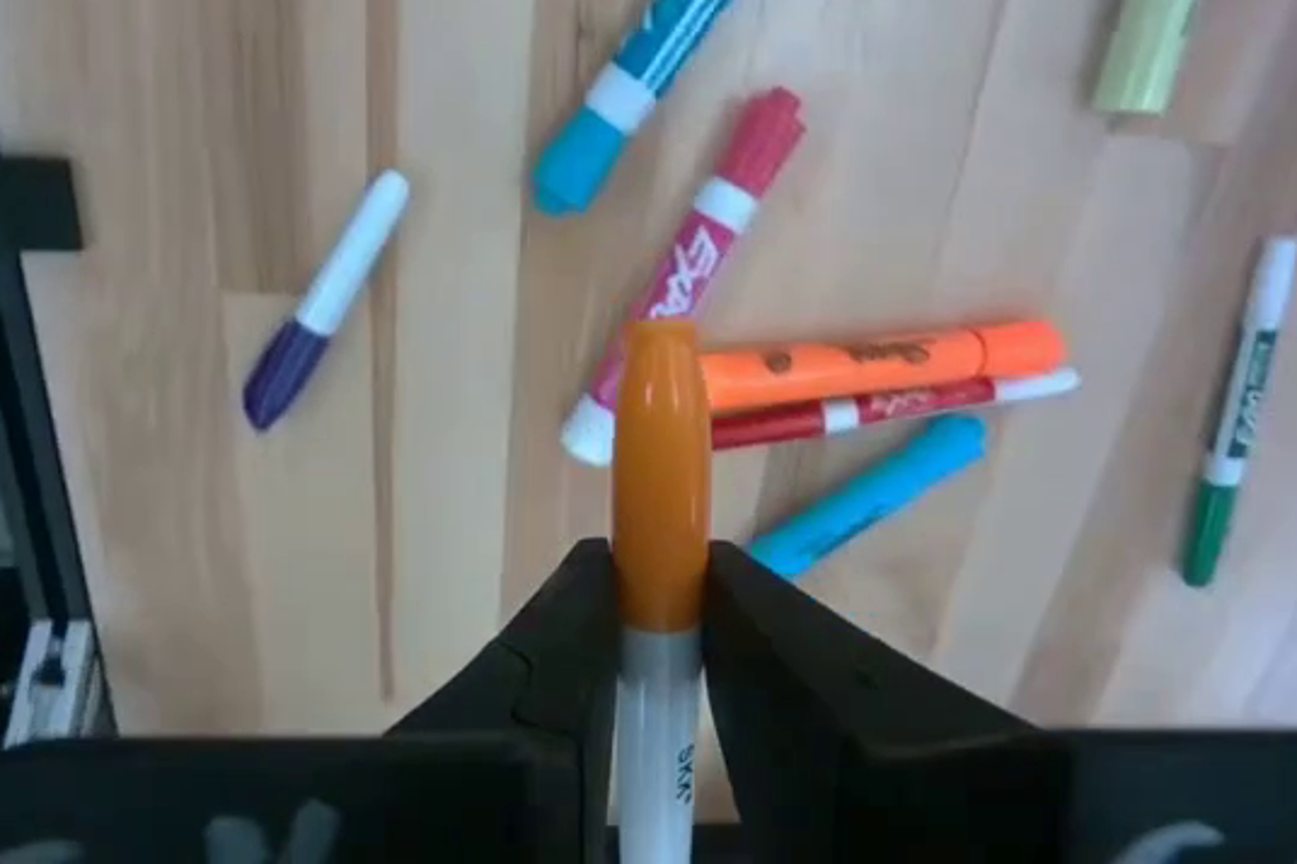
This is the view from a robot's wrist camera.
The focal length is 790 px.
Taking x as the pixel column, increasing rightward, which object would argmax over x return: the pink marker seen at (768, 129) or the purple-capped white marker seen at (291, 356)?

The pink marker.

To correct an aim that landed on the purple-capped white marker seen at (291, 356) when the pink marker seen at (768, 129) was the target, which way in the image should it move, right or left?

Right.

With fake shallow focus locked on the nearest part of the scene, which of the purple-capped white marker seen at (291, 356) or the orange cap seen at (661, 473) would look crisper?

The orange cap.

